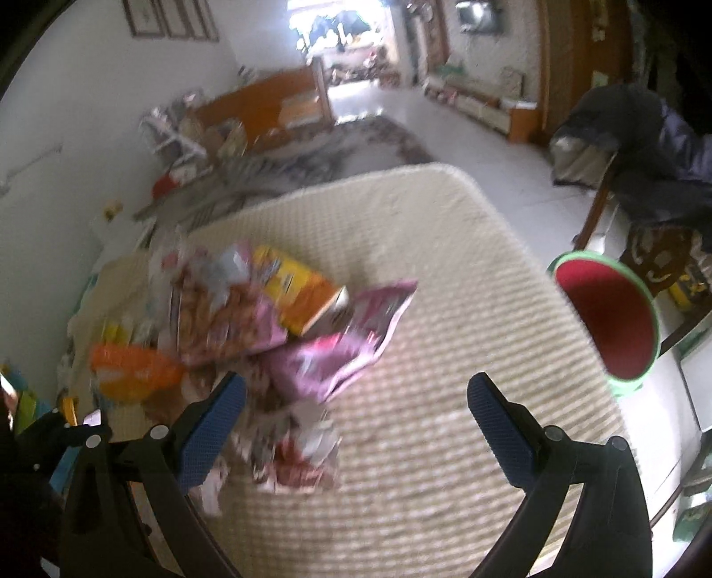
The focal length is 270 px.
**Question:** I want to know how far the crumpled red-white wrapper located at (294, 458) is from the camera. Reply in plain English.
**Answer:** The depth is 13.6cm.

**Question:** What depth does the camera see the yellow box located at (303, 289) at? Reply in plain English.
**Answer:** Close to 25.0cm.

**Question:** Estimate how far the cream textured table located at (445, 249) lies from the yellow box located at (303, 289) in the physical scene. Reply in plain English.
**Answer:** 16.1cm

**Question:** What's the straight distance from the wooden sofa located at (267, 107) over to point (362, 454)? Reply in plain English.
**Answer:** Just about 81.8cm.

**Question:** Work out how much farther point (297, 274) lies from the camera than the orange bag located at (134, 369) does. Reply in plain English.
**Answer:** About 10.5cm further away.

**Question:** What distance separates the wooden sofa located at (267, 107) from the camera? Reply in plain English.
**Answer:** Approximately 59.9cm.

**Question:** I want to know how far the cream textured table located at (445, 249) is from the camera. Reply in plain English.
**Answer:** The depth is 29.1cm.

